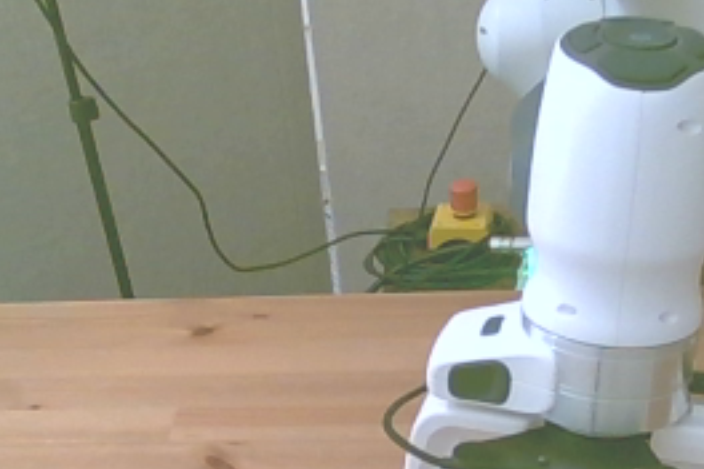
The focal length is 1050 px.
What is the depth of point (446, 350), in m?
0.523
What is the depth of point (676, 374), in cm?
49.2
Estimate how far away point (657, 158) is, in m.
0.436
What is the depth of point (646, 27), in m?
0.461
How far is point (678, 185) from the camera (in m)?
0.443
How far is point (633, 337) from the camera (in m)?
0.472
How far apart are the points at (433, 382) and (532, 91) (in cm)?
16.1
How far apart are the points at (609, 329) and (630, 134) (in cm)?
8.8
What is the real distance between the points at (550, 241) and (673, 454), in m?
0.132
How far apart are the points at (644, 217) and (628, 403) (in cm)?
9.1
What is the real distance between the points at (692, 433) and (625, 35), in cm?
19.1
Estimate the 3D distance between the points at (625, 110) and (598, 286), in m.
0.078
